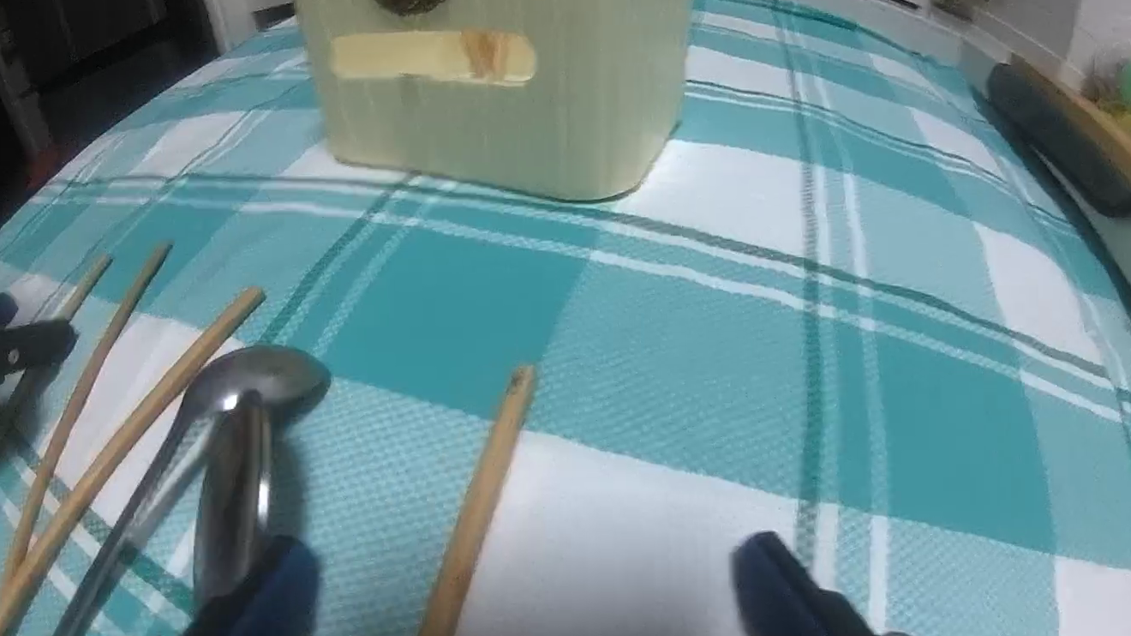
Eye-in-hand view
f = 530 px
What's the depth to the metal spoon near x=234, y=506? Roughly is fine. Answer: It's about 0.10 meters away.
